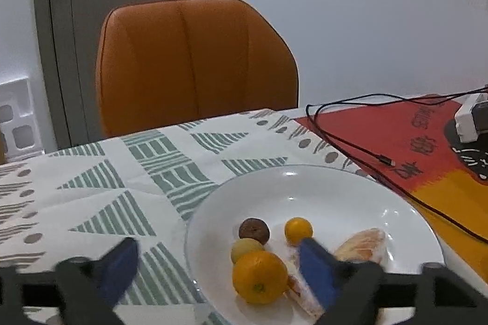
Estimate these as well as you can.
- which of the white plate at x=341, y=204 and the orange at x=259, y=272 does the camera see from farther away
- the white plate
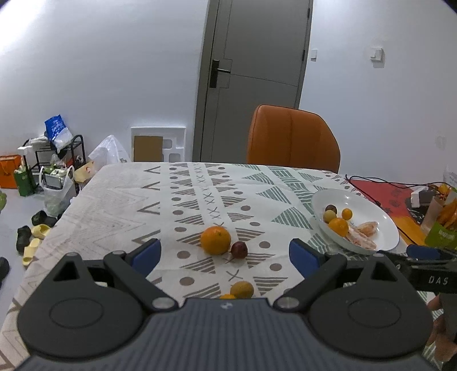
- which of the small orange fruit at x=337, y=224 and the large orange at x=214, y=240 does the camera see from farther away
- the small orange fruit
